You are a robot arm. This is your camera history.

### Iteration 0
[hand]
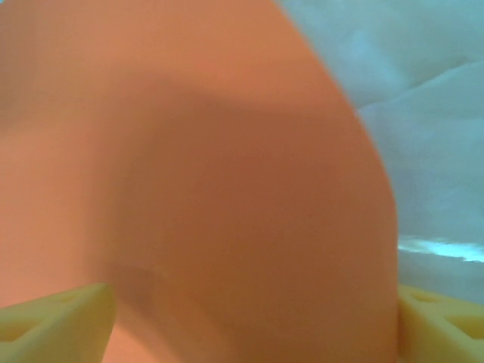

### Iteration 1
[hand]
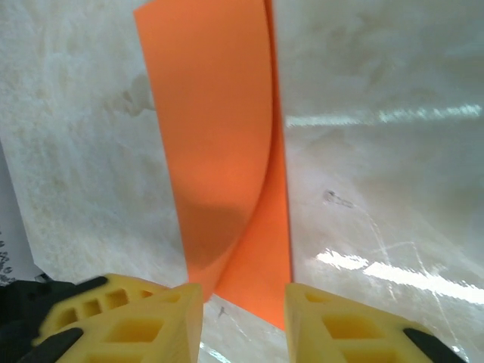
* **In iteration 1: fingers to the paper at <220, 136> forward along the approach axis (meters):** 0.099
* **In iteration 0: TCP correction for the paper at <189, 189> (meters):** 0.018 to the left, 0.029 up
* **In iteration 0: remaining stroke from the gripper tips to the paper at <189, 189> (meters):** 0.019
